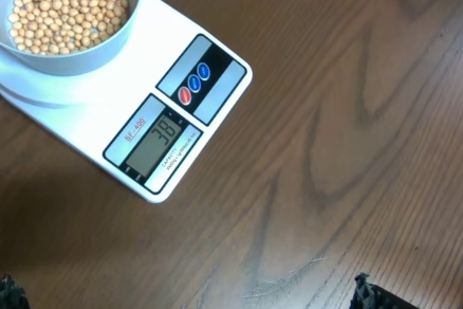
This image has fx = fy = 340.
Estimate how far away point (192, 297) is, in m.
0.27
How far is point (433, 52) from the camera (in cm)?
35.6
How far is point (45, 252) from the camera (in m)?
0.27
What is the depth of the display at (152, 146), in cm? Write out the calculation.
True size: about 5.1 cm
Opposite edges: (135, 169), (173, 121)
Apparent size = sqrt((173 - 135)^2 + (169 - 121)^2) = 61 px
Depth = focal length * true size / apparent size = 340 * 5.1 / 61 = 28.4 cm
